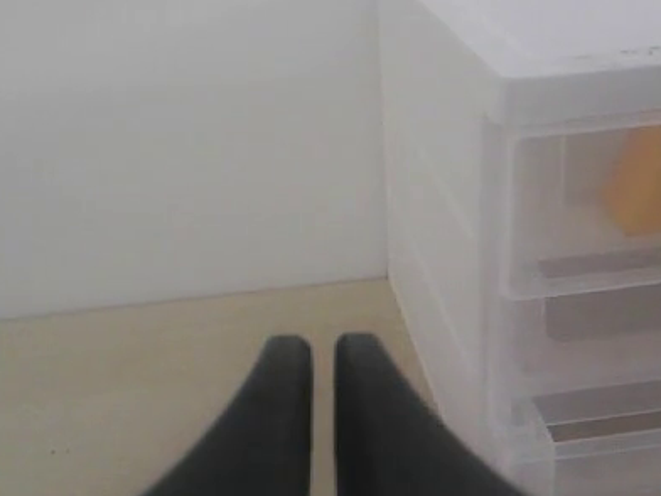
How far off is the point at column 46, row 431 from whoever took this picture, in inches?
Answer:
I'd say 20.4 in.
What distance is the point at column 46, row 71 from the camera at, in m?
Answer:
Somewhere near 0.524 m.
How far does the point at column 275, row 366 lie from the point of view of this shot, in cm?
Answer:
I'd estimate 10.5 cm.
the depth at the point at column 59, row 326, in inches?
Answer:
About 24.3 in from the camera.
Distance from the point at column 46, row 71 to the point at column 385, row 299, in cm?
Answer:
approx 28.4 cm
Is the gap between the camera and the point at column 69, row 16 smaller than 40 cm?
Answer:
No.
